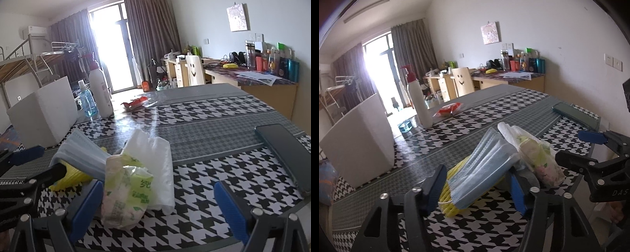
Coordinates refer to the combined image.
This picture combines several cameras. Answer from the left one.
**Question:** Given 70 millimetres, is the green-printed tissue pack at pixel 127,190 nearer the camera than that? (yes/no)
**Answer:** No

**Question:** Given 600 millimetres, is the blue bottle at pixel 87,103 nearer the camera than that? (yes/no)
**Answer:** Yes

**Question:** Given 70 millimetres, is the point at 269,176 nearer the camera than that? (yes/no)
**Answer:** No

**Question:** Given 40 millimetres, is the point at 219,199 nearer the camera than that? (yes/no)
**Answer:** No

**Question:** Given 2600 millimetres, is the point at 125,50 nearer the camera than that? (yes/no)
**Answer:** No

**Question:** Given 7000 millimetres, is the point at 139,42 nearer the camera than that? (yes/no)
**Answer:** Yes

